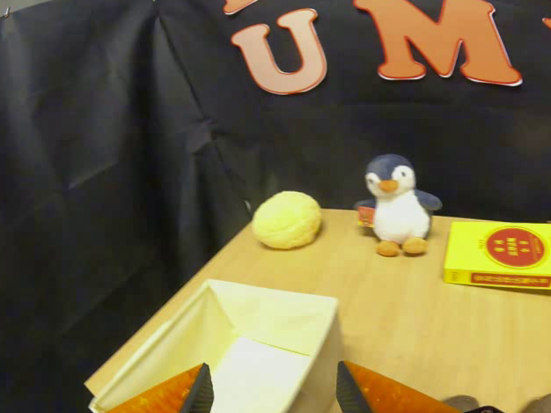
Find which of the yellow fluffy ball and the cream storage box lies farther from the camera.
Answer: yellow fluffy ball
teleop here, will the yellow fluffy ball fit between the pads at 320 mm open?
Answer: yes
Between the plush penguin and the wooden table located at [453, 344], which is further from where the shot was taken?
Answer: plush penguin
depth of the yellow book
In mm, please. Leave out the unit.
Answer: 392
